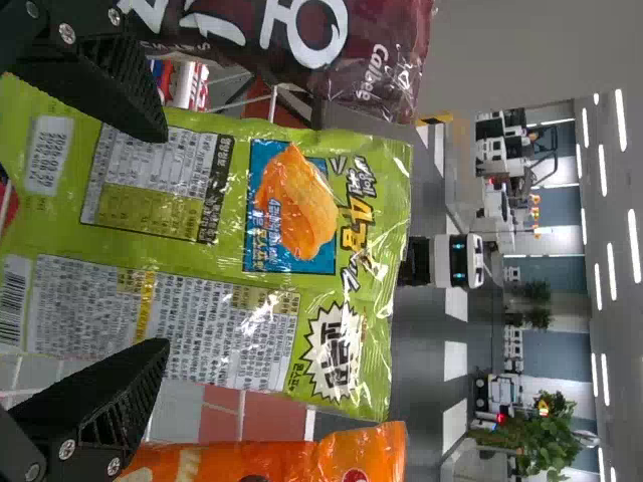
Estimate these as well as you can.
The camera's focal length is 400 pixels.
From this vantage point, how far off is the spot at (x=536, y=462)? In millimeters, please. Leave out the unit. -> 5517
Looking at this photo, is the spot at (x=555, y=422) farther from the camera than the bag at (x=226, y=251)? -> Yep.
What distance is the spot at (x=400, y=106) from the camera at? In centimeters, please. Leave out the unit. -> 23.2
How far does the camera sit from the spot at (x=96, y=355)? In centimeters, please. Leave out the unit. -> 18.9
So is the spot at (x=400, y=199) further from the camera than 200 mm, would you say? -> Yep.
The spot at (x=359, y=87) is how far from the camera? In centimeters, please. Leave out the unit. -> 22.8
